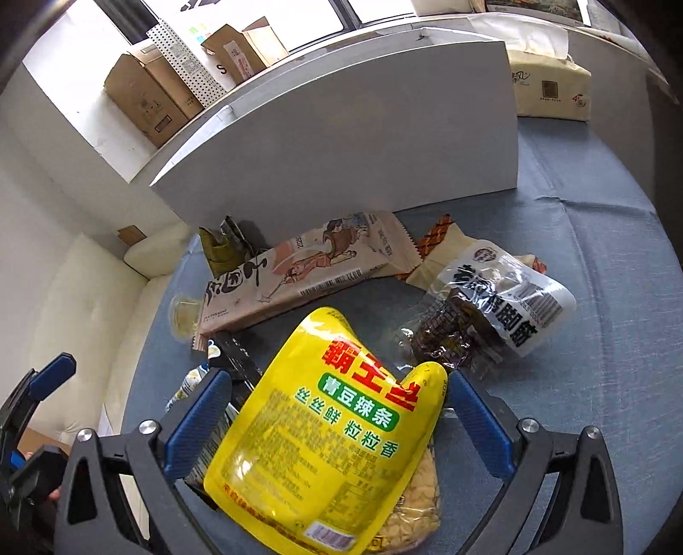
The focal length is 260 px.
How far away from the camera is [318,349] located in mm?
108

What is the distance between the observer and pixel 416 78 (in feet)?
0.345

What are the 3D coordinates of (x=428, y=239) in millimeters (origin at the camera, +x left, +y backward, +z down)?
(-58, -157, -36)

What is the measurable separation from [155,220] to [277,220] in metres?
0.895

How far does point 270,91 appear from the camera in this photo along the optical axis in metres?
0.263

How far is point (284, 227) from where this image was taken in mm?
217

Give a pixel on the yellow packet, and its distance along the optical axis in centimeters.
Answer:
[324, 448], 9.0 centimeters

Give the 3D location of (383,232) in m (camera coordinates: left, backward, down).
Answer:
(-0.031, -0.170, -0.042)

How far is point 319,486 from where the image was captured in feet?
0.271

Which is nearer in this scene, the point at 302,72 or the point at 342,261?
the point at 342,261

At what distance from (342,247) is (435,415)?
0.119 m

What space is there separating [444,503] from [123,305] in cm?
133.5

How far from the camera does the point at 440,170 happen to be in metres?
0.160

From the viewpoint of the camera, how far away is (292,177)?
0.566ft

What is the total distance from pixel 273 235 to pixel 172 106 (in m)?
0.767

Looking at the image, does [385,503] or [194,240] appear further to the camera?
[194,240]

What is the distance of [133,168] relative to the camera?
625mm
